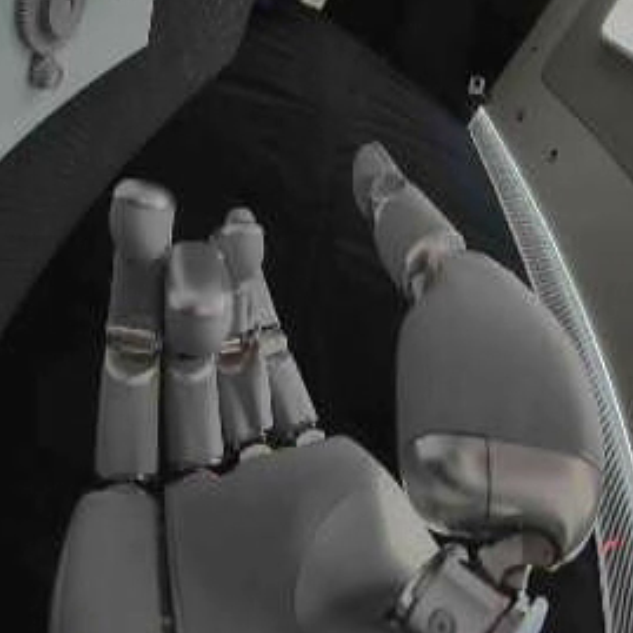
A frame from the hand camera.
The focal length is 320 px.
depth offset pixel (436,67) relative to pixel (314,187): 939 millimeters.
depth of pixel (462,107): 2121 millimeters.
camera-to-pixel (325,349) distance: 789 millimeters.
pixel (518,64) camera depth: 1670 millimeters.
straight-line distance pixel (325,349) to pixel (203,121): 706 millimeters.
